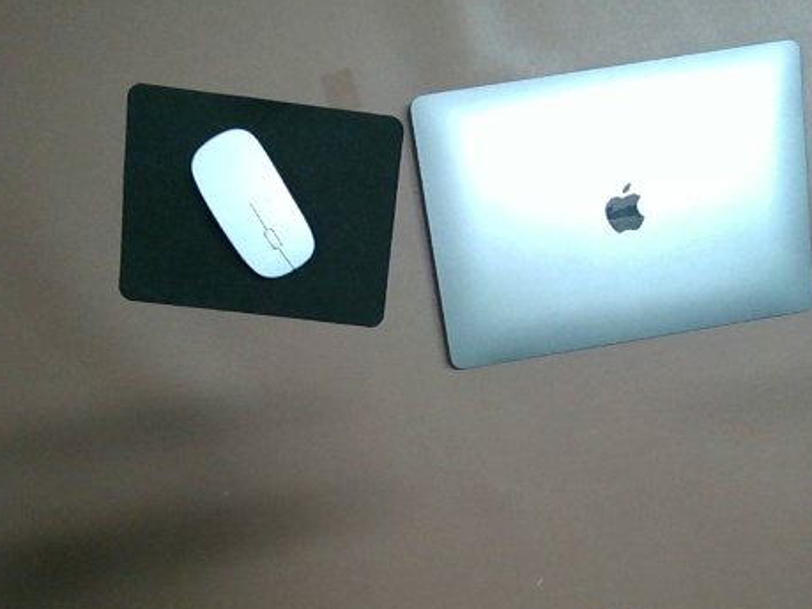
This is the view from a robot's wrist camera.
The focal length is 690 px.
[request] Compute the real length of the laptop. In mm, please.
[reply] approx. 300 mm
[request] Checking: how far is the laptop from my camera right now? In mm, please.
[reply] approx. 534 mm
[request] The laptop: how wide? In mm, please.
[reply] approx. 209 mm
